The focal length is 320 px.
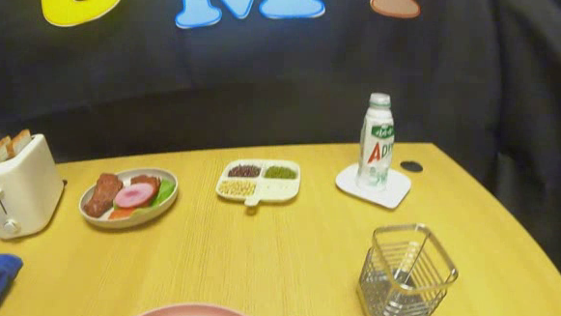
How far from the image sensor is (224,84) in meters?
0.667

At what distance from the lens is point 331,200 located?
1.718ft

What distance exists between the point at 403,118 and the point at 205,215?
0.556 meters

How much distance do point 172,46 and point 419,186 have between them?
58.5cm

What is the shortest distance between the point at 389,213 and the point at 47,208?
0.594 meters

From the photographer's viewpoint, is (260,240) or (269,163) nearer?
(260,240)

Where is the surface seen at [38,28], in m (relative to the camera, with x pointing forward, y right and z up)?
(0.486, -0.488, 0.363)

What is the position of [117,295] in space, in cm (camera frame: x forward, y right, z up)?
(31.6, -19.7, -19.1)

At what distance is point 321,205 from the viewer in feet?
1.668

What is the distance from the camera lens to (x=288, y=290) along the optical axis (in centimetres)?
33.9

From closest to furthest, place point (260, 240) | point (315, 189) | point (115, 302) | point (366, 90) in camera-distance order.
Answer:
point (115, 302) < point (260, 240) < point (315, 189) < point (366, 90)

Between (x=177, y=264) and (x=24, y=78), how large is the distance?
1.982 feet

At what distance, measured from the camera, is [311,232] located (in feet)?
1.454

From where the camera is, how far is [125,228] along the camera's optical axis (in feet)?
1.453

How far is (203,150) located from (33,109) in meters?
0.438

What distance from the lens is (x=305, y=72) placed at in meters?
0.680

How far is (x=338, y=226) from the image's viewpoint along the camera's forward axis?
0.457m

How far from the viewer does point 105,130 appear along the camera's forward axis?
0.659 m

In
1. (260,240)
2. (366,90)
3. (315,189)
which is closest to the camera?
(260,240)

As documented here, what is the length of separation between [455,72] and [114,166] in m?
0.886

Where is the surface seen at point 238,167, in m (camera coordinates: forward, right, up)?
(0.605, -0.079, -0.021)

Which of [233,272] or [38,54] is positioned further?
[38,54]

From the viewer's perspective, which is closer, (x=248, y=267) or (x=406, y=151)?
(x=248, y=267)
